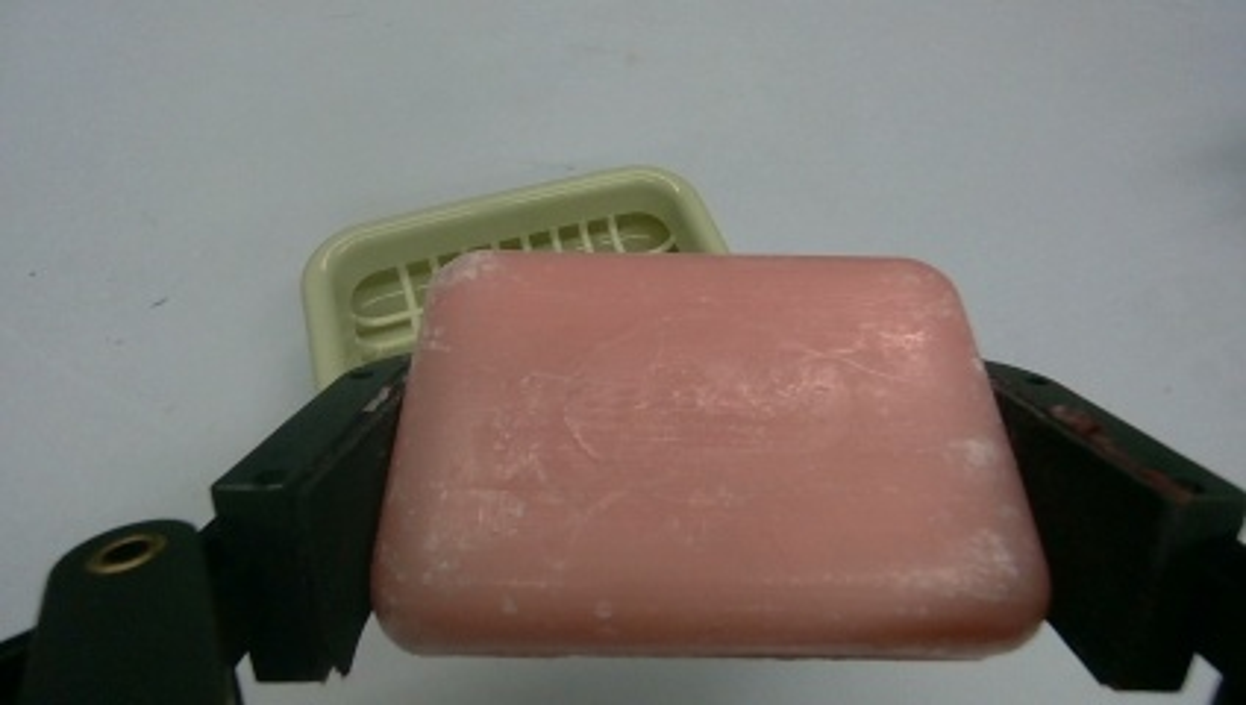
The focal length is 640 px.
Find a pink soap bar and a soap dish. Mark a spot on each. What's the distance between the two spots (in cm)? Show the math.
Pink soap bar: pixel (703, 474), depth ~ 6.7 cm
Soap dish: pixel (621, 210), depth ~ 21.1 cm
Offset across the image ~ 6.0 cm
Depth offset = 21.1 - 6.7 = 14.4 cm
Total distance = sqrt(offset across the image**2 + depth offset**2) = sqrt(6.0**2 + 14.4**2) = 15.6 cm
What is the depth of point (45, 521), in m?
0.172
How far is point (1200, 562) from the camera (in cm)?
6.0
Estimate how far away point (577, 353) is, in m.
0.074
